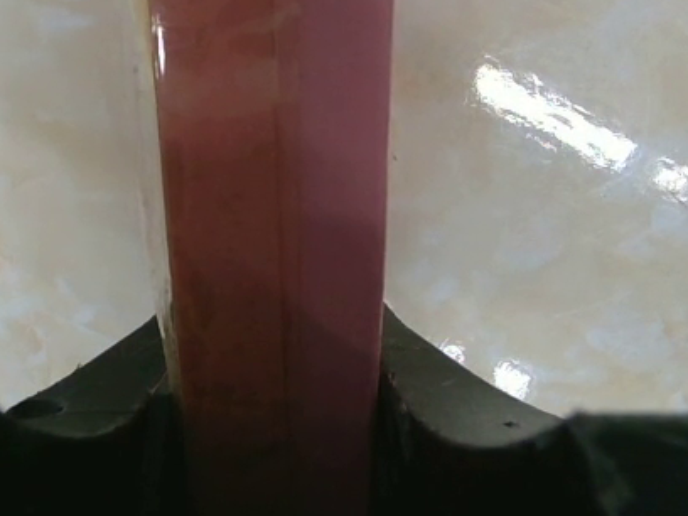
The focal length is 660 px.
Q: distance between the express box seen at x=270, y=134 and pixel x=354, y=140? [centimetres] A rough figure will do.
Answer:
1 cm
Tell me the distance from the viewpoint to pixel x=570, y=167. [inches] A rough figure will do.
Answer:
6 in
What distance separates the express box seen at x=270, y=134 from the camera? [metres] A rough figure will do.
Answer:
0.07 m
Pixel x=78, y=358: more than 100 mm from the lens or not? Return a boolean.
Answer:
True
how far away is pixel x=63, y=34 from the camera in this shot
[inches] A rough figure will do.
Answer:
6 in
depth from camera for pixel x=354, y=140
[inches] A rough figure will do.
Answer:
3 in
